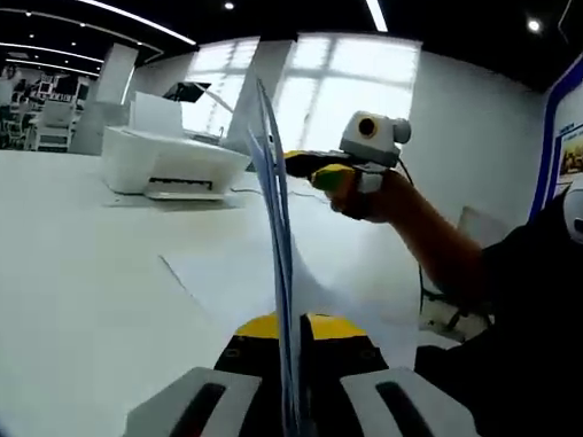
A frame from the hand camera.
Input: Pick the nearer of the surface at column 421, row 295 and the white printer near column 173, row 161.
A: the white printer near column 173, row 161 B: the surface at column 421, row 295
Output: B
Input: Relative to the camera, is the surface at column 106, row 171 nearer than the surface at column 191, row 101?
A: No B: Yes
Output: B
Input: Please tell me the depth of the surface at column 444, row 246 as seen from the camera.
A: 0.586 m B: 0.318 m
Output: B
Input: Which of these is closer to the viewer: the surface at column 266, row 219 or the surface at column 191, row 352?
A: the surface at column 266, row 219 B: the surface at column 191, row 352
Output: B
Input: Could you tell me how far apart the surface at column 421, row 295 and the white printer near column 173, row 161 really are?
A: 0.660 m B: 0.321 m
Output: A
